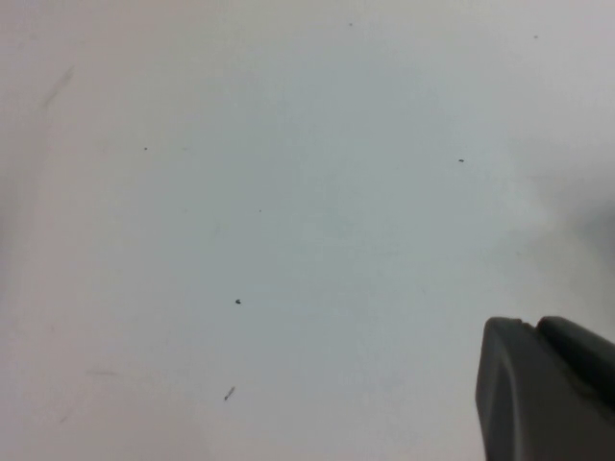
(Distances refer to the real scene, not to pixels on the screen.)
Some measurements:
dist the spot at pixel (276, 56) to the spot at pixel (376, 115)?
11.1 cm
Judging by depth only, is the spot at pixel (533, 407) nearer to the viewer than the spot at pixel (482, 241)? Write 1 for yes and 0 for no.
1
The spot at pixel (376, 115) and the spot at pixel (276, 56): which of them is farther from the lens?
the spot at pixel (276, 56)
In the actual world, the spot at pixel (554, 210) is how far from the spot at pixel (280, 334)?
16.3 cm
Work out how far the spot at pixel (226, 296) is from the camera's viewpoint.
31.2 cm
